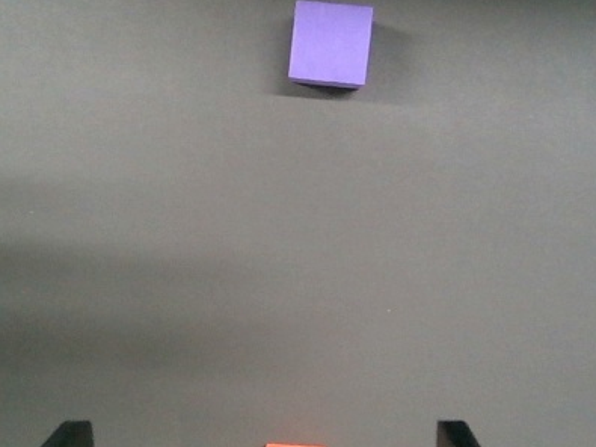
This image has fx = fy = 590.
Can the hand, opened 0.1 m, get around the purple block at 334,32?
yes
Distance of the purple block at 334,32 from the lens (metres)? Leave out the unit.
0.458
